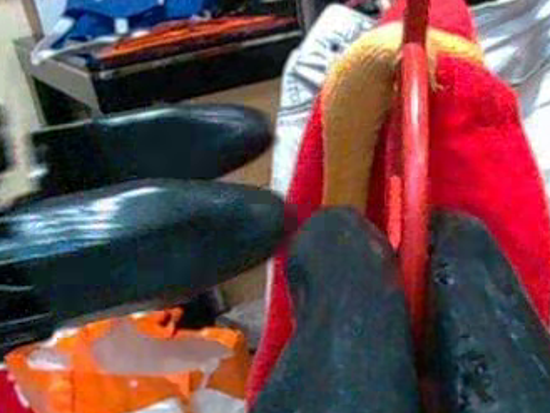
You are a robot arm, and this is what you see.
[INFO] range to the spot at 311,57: 68 cm
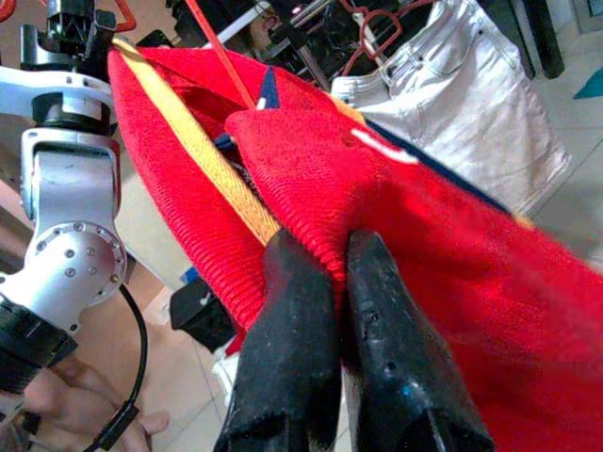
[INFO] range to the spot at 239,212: 10 cm
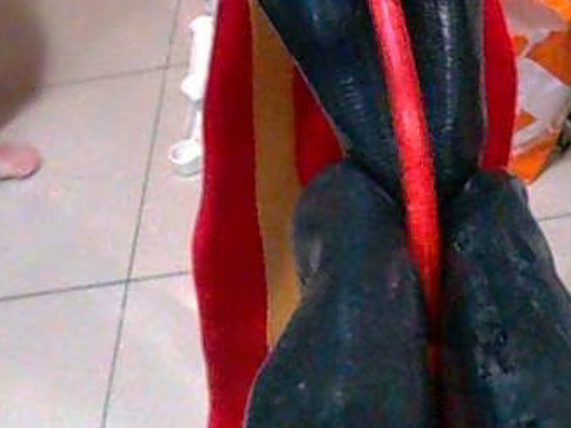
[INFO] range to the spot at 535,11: 82 cm
